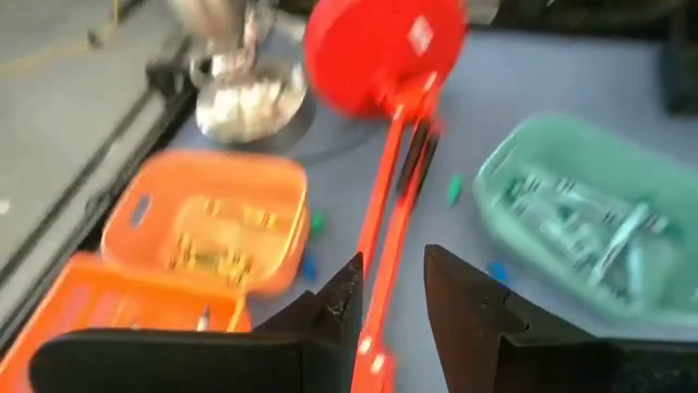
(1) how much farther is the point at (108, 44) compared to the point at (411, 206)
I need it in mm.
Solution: By about 1847 millimetres.
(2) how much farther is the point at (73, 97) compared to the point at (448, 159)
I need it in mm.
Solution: By about 1541 millimetres.
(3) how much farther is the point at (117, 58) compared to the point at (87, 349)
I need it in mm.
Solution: By about 1990 millimetres.
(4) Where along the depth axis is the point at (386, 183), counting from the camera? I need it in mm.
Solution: Depth: 284 millimetres.
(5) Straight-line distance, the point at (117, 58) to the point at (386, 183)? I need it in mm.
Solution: Just about 2372 millimetres.
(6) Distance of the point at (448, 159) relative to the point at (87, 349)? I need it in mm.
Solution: They're about 334 millimetres apart.
